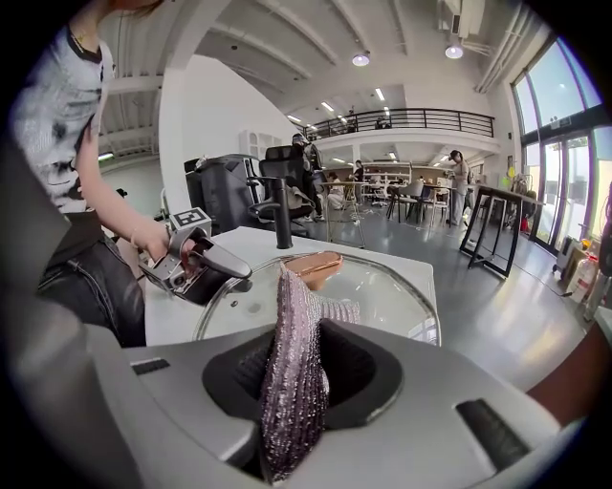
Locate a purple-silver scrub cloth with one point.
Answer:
(292, 383)

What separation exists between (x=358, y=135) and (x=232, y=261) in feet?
18.86

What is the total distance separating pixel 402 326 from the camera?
0.14 meters

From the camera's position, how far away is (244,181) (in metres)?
1.33

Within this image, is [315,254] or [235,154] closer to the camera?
[315,254]

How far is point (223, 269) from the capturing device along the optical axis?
0.654ft

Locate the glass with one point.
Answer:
(383, 295)

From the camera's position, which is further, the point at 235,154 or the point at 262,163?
the point at 262,163

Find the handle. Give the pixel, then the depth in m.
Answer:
(312, 266), 0.149 m

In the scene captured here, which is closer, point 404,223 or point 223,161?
point 223,161

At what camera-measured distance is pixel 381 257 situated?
0.28 meters

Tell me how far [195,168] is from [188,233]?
162.1 centimetres

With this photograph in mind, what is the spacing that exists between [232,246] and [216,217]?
4.030 ft

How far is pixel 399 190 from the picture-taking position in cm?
219.2

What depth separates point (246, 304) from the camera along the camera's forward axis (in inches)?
7.85

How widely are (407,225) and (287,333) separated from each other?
267.3 centimetres

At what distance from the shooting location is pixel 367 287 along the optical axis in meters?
0.22

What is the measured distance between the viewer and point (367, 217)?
2729 mm

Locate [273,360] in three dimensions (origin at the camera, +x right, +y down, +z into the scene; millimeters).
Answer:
(-22, 70, 74)

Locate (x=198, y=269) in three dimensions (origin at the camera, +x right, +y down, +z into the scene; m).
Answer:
(-0.199, 0.040, 0.222)
